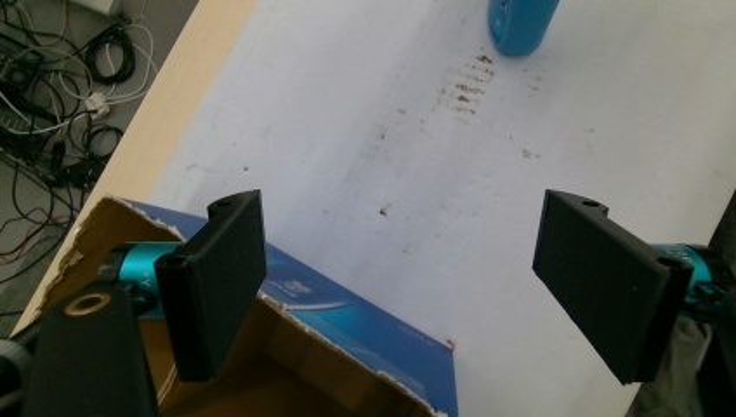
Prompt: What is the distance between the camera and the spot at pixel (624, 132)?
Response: The distance from the camera to the spot at pixel (624, 132) is 33.7cm.

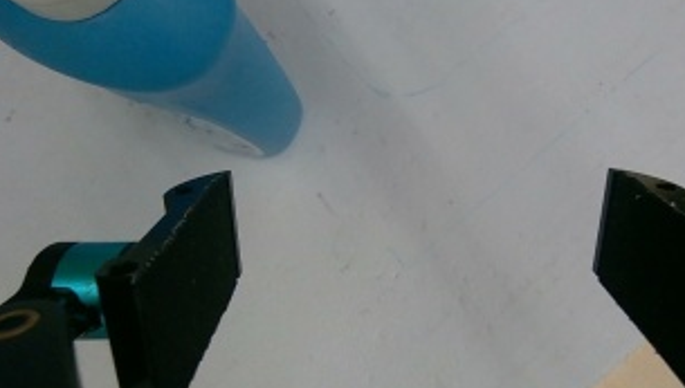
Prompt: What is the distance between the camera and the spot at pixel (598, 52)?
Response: The distance from the camera to the spot at pixel (598, 52) is 28.9cm.

